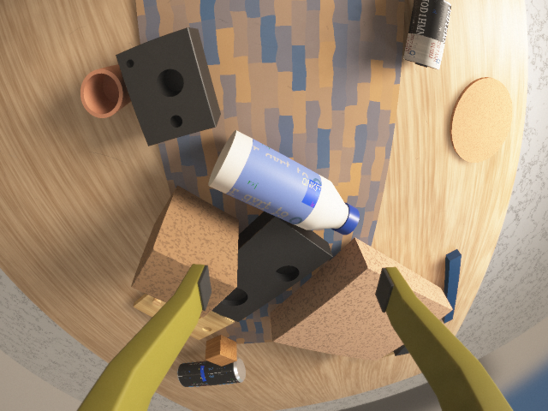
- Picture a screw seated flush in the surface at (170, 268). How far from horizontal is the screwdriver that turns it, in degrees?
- Approx. 90 degrees
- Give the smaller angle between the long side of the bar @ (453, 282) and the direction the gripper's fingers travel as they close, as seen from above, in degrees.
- Approx. 64 degrees
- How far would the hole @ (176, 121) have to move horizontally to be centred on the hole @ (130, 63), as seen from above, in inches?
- Approx. 2 in
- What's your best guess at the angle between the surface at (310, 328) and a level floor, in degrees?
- Approx. 0 degrees
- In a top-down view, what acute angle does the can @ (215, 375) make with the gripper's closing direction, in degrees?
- Approx. 18 degrees
